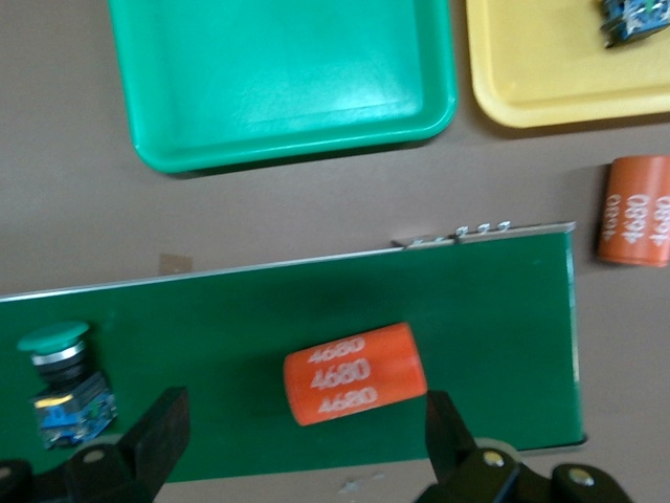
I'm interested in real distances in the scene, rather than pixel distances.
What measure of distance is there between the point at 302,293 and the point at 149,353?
0.116m

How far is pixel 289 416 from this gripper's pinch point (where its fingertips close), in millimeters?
133

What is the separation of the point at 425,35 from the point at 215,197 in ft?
0.699

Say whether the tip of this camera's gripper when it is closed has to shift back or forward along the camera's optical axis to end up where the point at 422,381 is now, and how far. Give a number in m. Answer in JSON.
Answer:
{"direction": "forward", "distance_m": 0.082}

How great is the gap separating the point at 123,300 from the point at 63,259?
0.399 ft

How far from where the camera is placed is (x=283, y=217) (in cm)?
34.2

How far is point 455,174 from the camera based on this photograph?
333 millimetres

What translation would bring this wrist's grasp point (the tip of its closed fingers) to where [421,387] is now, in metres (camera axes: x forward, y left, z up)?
(0.082, -0.062, -0.022)

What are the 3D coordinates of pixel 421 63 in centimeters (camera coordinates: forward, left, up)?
(32.0, -6.6, 15.1)

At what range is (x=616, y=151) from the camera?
1.074 ft

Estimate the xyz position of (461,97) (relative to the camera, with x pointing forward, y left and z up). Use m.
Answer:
(0.325, -0.100, 0.125)

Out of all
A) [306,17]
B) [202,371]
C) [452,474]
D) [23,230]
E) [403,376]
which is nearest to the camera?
[452,474]

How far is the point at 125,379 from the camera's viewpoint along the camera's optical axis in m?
0.284

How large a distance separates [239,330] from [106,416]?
11.2 centimetres

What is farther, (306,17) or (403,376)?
(306,17)

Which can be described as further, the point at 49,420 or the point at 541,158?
the point at 541,158

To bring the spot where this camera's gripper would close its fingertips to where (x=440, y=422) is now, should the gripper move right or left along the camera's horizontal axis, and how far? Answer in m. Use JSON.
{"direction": "right", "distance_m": 0.043}

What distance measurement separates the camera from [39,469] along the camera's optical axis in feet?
0.956

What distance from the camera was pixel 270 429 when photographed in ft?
0.932

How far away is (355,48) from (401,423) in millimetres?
288

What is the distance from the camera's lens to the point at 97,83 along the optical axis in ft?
1.100

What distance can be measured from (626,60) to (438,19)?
0.156 metres

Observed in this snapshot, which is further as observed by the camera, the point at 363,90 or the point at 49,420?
the point at 363,90

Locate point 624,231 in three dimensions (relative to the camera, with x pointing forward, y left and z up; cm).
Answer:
(30.4, -21.7, 1.7)

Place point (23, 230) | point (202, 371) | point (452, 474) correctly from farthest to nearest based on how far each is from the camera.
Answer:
point (23, 230), point (202, 371), point (452, 474)

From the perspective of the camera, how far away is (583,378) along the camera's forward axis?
348 mm

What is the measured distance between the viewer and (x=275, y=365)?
280 millimetres
